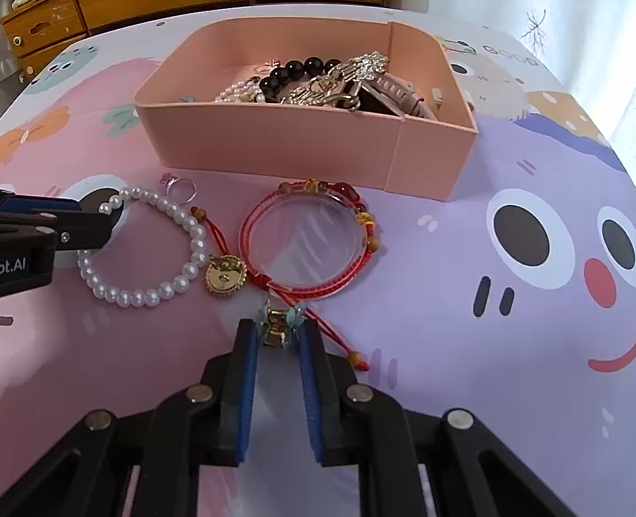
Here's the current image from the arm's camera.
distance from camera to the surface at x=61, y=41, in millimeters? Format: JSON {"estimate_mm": 615}
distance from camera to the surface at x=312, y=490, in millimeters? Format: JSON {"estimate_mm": 103}
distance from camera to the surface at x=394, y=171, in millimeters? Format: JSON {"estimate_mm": 160}
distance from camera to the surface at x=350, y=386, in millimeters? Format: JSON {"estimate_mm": 81}
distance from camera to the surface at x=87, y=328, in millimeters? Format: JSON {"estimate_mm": 128}
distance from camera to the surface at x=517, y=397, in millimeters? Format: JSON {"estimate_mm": 121}
